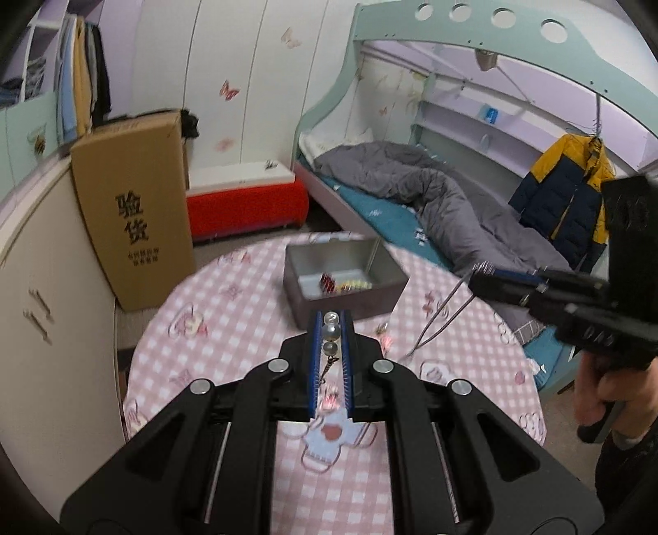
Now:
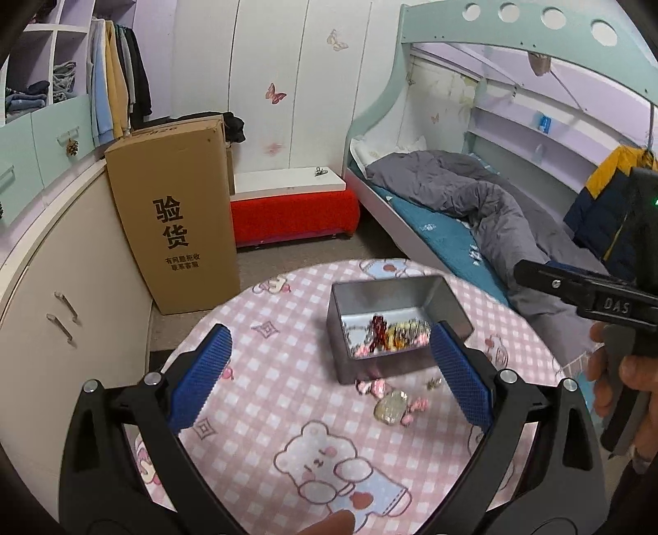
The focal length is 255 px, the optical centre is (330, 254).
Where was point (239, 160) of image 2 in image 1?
[193, 156]
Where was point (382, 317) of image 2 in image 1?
[330, 277]
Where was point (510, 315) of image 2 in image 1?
[448, 277]
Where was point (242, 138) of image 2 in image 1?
[195, 134]
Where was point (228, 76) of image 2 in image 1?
[184, 73]
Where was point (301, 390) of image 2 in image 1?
[267, 338]
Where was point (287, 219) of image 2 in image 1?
[239, 211]
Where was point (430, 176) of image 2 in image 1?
[376, 166]
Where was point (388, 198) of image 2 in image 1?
[335, 187]
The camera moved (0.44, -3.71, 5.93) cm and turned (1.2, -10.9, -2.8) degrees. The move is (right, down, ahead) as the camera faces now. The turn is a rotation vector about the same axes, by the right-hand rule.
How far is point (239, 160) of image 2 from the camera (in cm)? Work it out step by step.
In image 1: (193, 156)
Lens distortion: too large to triangulate
Estimated depth ≈ 141.5 cm
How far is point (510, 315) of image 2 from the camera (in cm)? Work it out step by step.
In image 1: (448, 277)
Lens distortion: too large to triangulate
Estimated depth ≈ 33.6 cm
